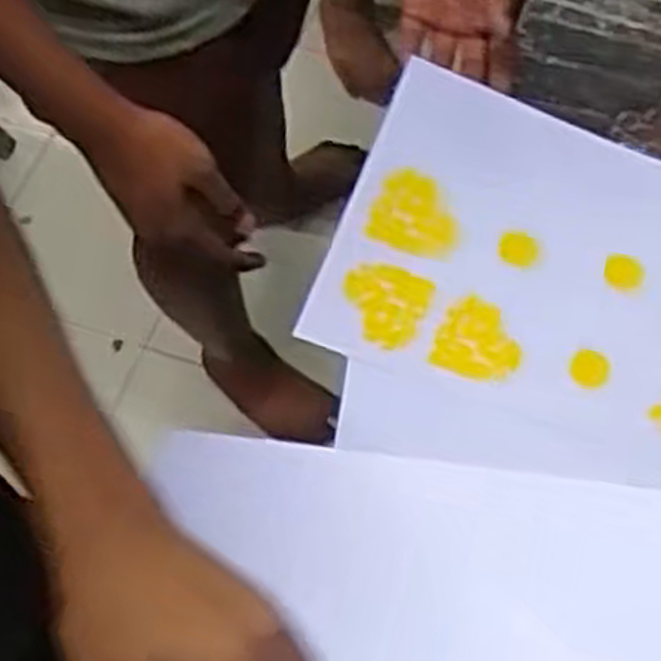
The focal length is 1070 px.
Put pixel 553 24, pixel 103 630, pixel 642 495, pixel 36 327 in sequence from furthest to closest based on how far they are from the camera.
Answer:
pixel 553 24 > pixel 642 495 > pixel 36 327 > pixel 103 630

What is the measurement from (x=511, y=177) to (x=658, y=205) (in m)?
0.103

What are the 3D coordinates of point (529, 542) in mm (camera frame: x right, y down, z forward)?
(92, 98, 481)

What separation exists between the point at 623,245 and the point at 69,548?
0.451 m

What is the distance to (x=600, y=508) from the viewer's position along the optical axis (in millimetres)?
480

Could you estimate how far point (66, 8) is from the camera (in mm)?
768

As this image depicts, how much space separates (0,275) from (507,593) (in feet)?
0.836

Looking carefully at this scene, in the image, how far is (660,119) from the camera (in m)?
0.756

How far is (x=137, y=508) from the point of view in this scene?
1.371 ft

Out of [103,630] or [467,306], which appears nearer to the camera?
[103,630]

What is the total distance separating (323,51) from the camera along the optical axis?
1786mm

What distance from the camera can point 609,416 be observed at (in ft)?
2.166

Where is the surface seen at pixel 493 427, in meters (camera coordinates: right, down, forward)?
(0.105, 0.062, 0.675)

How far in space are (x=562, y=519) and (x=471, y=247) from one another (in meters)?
0.277

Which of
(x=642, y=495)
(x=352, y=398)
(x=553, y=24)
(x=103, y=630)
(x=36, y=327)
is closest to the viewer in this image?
(x=103, y=630)

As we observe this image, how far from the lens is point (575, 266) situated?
2.328 ft

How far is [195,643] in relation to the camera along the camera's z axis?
0.374m

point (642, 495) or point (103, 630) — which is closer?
point (103, 630)

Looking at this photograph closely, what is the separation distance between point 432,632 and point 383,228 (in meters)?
0.319

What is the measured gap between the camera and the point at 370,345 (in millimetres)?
692

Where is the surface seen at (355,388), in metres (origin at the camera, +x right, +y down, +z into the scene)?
(0.017, 0.038, 0.694)

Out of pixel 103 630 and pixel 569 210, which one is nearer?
pixel 103 630

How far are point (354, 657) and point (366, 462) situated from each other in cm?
9.1
